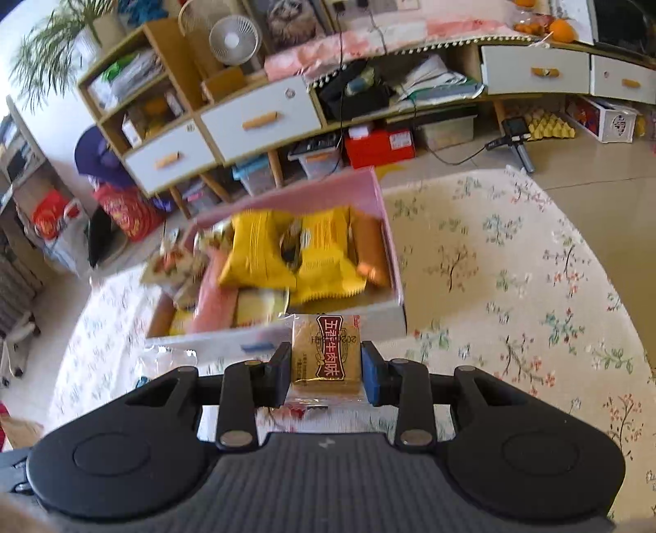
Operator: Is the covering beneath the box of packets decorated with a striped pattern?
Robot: No, the pattern is floral.
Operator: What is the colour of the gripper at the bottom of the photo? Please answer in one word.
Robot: Black
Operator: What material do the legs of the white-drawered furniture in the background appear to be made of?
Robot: Wood
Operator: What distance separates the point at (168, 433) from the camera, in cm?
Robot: roughly 5.2 cm
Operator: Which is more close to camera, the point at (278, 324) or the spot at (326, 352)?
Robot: the spot at (326, 352)
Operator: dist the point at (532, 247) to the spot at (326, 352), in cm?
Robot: roughly 24.3 cm
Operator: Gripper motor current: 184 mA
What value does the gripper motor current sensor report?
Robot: 184 mA
